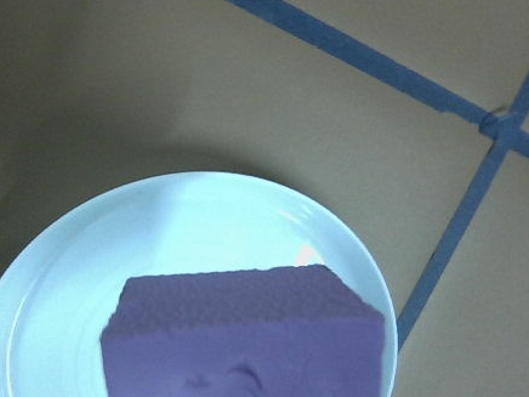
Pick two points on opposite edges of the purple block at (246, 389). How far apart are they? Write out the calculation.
Physical size ~ 5.9 cm
Opposite edges: (108, 389), (379, 389)
Apparent size = 379 - 108 = 271 px
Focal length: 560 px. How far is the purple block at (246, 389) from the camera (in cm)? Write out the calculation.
Distance from the camera = focal length * physical size / apparent size = 560 * 5.9 / 271 = 12.2 cm
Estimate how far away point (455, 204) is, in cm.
29.3
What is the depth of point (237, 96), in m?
0.254
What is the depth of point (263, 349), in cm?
12.1
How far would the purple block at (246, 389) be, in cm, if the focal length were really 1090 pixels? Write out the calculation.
Distance from the camera = focal length * physical size / apparent size = 1090 * 5.9 / 271 = 23.7 cm
